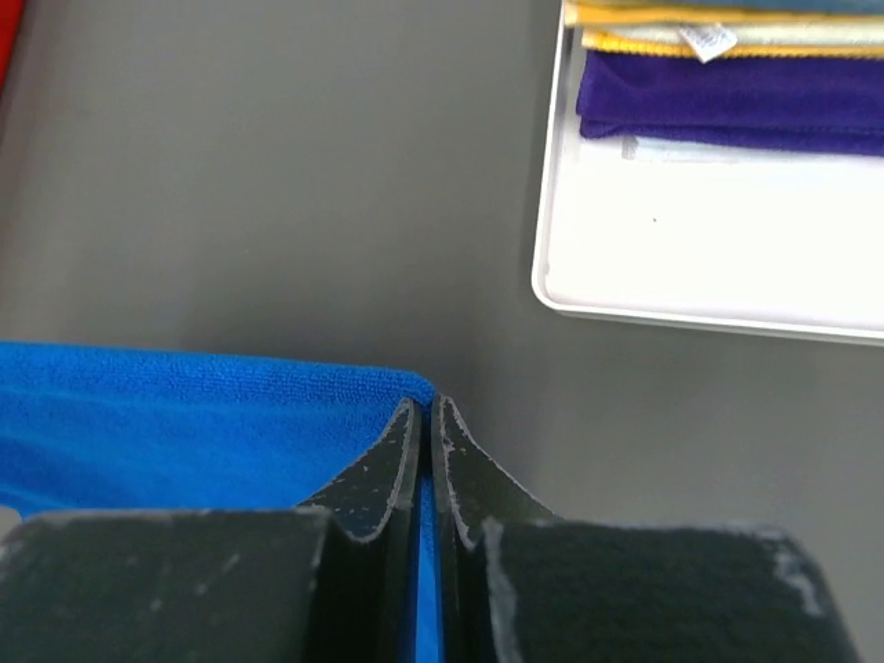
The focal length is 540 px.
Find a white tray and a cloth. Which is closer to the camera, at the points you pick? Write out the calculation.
White tray: pixel (728, 241), depth ~ 28.3 cm
Cloth: pixel (815, 104), depth ~ 24.8 cm
Comparison: 24.8 < 28.3
Closer: cloth
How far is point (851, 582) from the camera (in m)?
0.27
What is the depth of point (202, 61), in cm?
41.6
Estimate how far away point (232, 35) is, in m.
0.41
